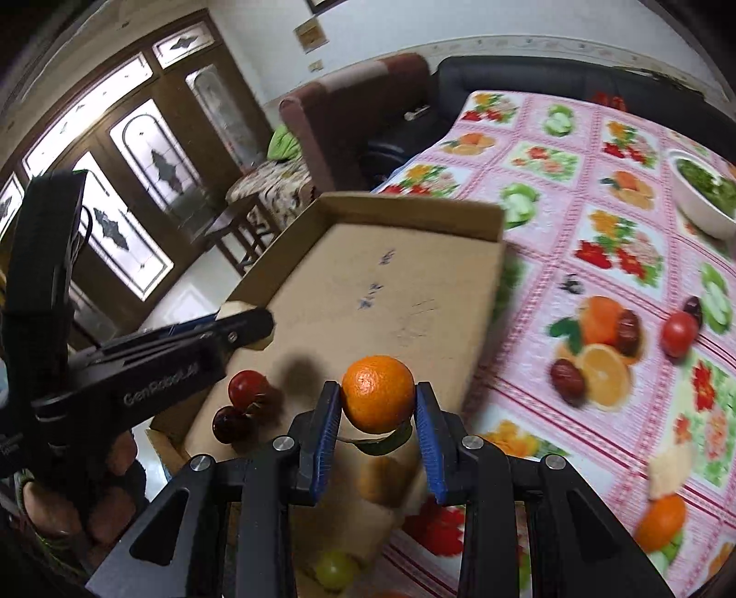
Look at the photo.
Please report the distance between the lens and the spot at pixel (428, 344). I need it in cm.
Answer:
19.0cm, roughly.
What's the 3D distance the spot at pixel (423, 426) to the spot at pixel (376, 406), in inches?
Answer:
It comes to 0.8in.
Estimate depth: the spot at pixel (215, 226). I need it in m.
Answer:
1.495m.
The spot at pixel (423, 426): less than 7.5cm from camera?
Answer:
no
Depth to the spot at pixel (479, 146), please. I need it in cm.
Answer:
Estimated at 34.2cm.
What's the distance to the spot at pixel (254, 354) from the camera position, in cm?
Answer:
Somewhere near 23.0cm.
